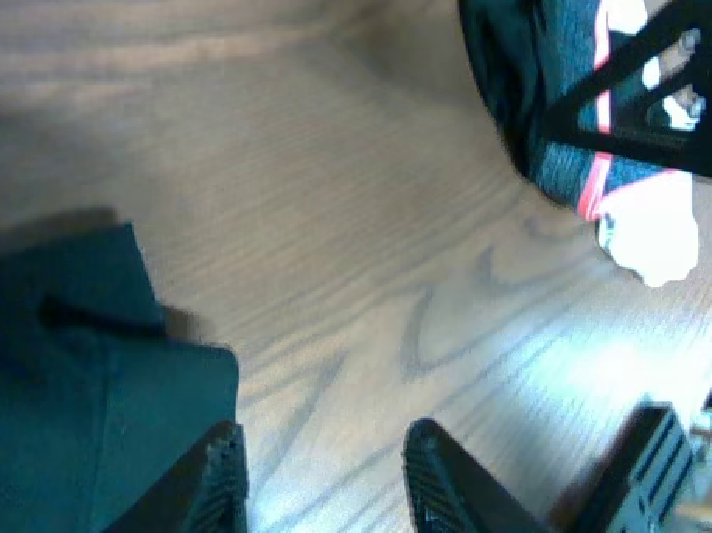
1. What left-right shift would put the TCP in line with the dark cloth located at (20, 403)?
122 mm left.
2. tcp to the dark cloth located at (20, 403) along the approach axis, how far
84 mm.
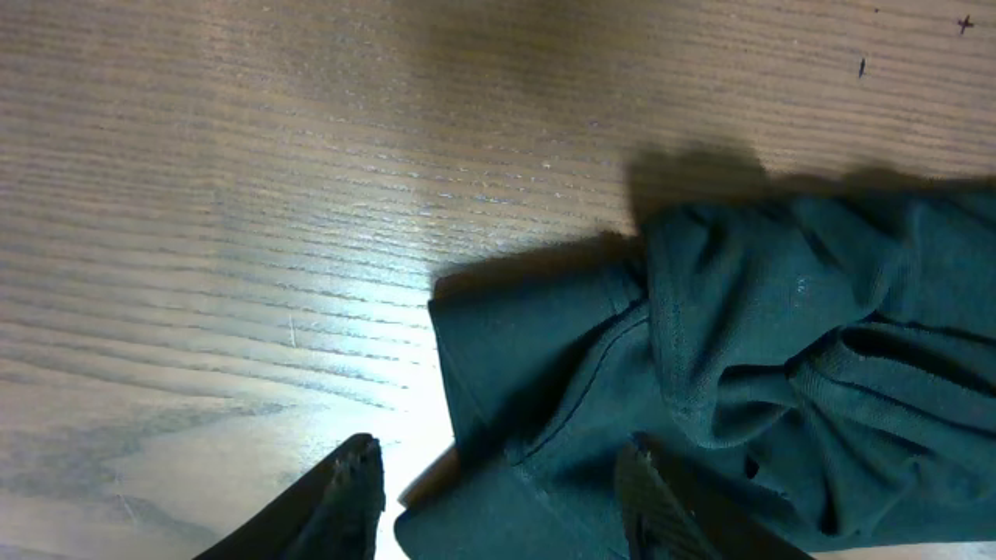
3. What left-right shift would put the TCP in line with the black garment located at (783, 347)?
92 mm right.
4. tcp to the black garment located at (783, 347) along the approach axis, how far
68 mm.
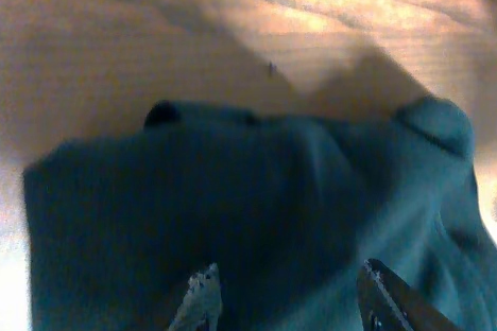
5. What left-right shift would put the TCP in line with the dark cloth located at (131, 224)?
59 mm left.
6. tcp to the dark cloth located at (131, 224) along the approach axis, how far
33 mm.
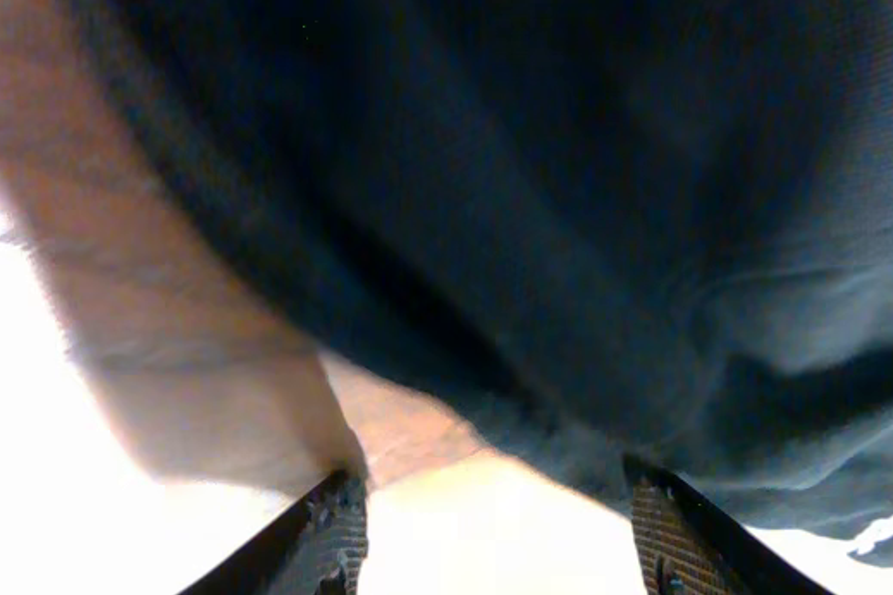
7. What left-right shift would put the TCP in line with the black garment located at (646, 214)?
24 mm right.
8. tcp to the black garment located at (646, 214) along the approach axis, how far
15 mm.
